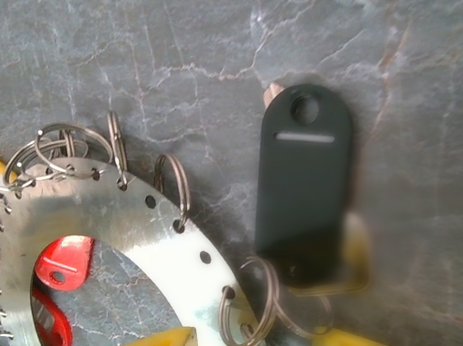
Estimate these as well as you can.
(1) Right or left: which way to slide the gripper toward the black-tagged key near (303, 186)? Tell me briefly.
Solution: Right!
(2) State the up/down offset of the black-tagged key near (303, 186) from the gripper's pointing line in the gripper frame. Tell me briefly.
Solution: Target offset 41 millimetres up.
